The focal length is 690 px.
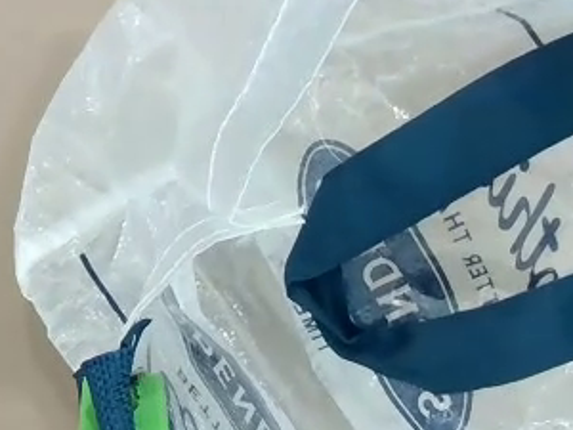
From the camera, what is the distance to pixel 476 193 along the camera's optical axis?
0.253 meters

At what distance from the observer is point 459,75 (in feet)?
0.774

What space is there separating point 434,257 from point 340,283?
0.125 ft

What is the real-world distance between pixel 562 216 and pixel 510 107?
0.171 feet

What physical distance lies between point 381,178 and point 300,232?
38mm

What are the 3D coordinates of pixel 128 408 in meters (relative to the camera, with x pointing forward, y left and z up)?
(0.123, 0.029, -0.036)

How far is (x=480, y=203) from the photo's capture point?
0.834ft

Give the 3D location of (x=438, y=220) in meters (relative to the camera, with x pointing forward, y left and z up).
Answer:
(0.260, -0.058, -0.002)

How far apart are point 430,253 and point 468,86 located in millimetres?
69

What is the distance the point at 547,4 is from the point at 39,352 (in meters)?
0.293

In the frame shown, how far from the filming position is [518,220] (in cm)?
25.5

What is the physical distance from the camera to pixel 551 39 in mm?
222

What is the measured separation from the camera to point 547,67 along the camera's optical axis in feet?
0.717

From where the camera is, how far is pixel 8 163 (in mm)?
343

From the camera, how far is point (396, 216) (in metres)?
0.249

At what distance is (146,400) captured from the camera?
12.9 centimetres

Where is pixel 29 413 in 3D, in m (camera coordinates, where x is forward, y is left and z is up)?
(0.343, 0.135, -0.107)

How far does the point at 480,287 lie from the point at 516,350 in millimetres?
30
